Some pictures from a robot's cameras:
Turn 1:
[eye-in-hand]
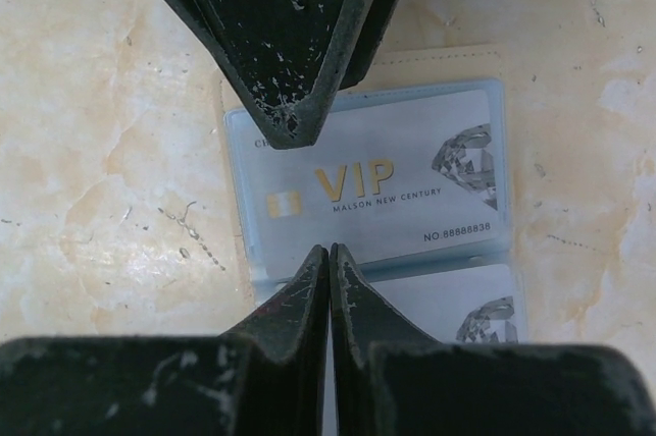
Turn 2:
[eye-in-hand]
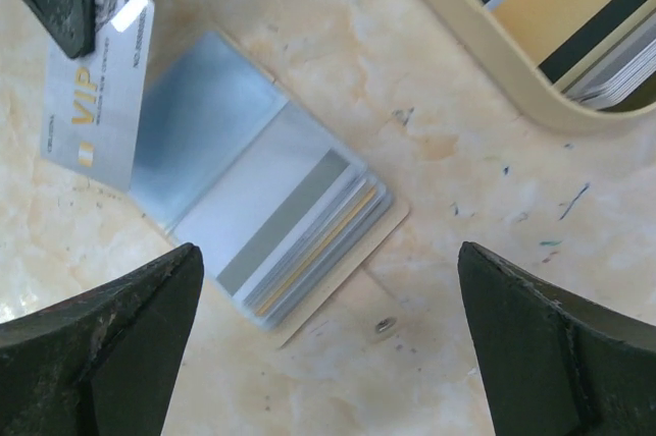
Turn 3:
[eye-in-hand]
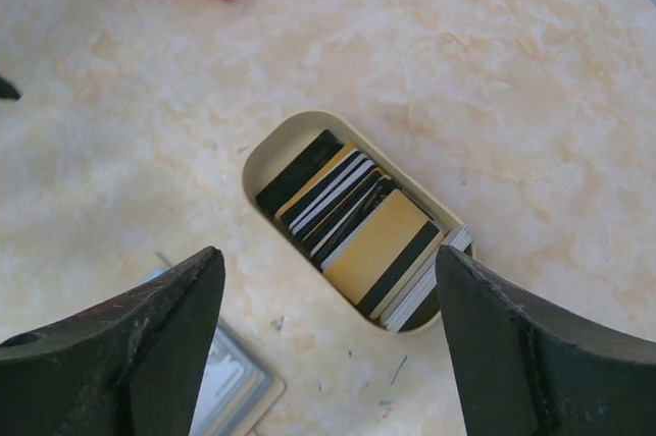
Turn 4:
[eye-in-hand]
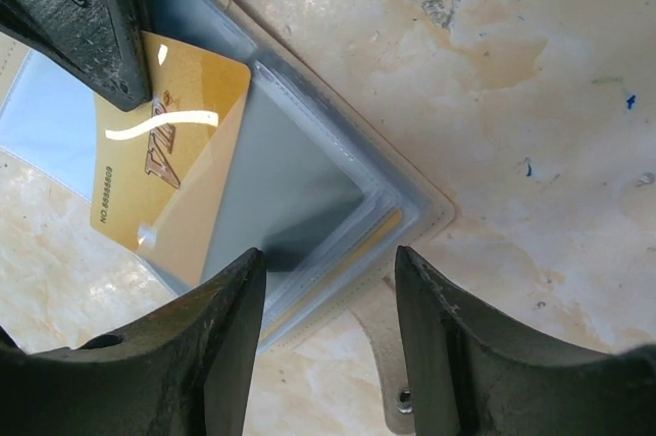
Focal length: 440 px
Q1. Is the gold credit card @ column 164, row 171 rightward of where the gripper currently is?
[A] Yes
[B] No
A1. B

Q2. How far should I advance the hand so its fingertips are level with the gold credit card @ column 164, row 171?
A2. 0.024 metres

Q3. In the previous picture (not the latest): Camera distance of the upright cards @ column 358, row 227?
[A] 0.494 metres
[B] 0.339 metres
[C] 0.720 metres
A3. B

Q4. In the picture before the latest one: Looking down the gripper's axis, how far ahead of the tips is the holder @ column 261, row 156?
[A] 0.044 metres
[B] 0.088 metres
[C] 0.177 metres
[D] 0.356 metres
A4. C

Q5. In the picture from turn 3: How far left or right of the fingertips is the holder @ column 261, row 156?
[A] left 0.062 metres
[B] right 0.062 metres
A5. A

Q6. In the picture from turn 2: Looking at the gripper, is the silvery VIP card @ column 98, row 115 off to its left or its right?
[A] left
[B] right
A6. A

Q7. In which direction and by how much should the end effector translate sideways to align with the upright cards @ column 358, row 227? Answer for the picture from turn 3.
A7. Right 0.017 metres

